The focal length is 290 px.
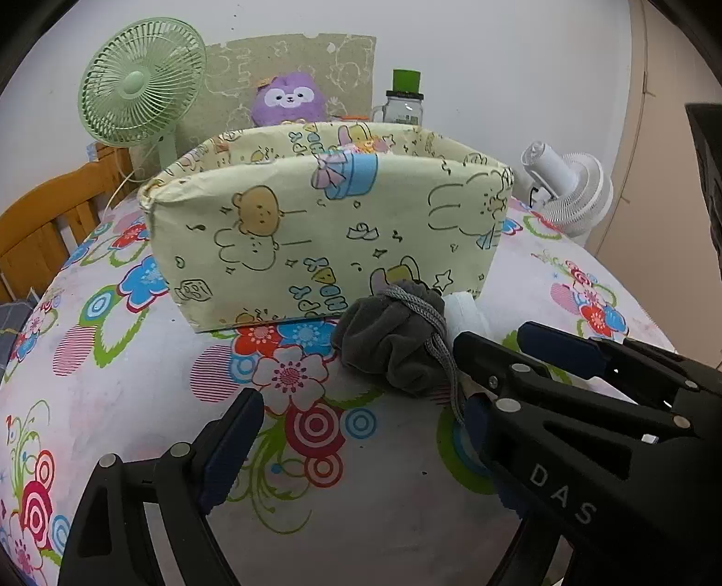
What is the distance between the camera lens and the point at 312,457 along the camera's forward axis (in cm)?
10.9

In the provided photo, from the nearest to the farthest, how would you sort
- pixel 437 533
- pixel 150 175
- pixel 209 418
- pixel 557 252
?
pixel 437 533 → pixel 209 418 → pixel 557 252 → pixel 150 175

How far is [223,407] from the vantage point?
12.5 cm

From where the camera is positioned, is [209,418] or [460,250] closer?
[209,418]

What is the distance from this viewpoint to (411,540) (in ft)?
0.264

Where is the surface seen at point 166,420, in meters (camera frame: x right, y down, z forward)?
(-0.103, 0.065, 0.113)

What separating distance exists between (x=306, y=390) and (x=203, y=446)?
0.232ft

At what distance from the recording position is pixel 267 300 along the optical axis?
0.148m

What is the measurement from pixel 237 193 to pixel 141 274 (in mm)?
191

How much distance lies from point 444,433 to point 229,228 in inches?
5.35

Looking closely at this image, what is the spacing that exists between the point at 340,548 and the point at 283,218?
0.140 m

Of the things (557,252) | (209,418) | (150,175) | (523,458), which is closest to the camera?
(523,458)

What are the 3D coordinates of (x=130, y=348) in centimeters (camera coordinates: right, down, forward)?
(-15.9, 3.5, 14.5)

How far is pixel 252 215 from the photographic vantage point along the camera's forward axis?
4.38 inches

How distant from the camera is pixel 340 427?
0.122m

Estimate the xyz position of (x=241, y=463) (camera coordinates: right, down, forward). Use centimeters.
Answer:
(-4.1, 5.7, 7.8)

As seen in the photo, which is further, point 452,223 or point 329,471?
point 452,223

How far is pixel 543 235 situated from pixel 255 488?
374 millimetres

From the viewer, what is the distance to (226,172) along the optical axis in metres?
0.099

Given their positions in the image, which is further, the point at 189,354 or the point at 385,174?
the point at 189,354

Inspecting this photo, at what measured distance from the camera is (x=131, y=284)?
0.647 feet

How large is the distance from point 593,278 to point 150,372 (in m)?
0.401

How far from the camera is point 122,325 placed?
160 mm
